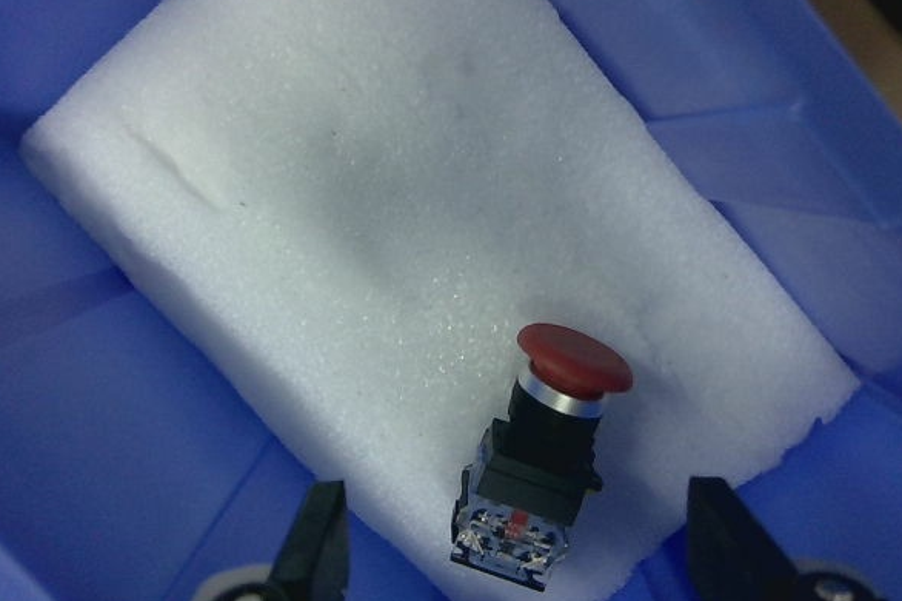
sideways and vertical correction to aim the gripper at the red-capped button?
[A] 2 cm to the left and 2 cm up
[B] 2 cm to the right and 2 cm up
Answer: B
How far must I translate sideways so my jaws align with the bin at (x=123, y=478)?
[A] 10 cm to the left
[B] 10 cm to the right
Answer: A
Forward distance along the gripper's axis, fingertips to the bin in cm?
Answer: 3 cm
What forward advance puts the fingertips level with the red-capped button?
[A] 6 cm
[B] 10 cm
Answer: A
